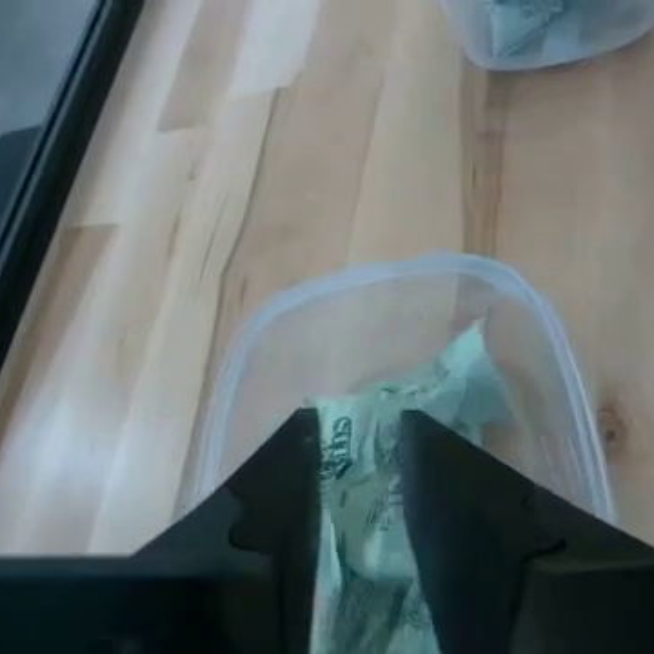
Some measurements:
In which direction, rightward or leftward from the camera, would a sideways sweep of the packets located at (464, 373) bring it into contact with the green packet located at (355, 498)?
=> leftward
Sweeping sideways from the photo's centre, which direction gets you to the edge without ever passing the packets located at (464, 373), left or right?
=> left
